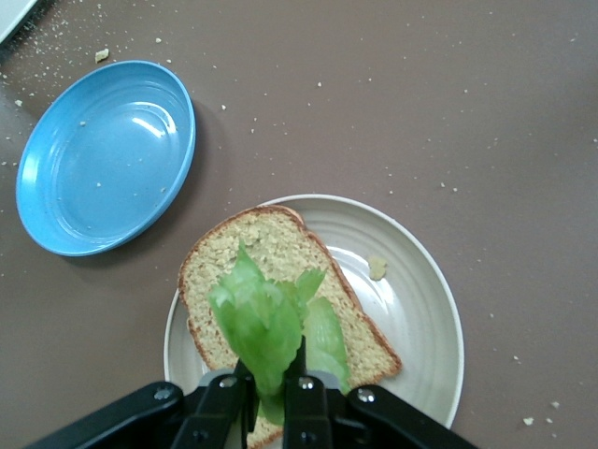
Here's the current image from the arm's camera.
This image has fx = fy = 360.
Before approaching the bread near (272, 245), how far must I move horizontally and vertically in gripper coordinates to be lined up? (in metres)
The gripper should go 0.008 metres left and 0.036 metres up.
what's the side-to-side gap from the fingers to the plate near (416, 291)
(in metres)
Probably 0.087 metres right.
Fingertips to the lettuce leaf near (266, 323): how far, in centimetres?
Something like 5.7 centimetres.
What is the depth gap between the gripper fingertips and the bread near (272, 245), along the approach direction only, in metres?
Still 0.090 metres.
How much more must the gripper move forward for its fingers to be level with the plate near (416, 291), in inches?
Roughly 2.9 inches ahead of the tips.
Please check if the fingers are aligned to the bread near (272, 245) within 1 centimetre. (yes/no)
No.
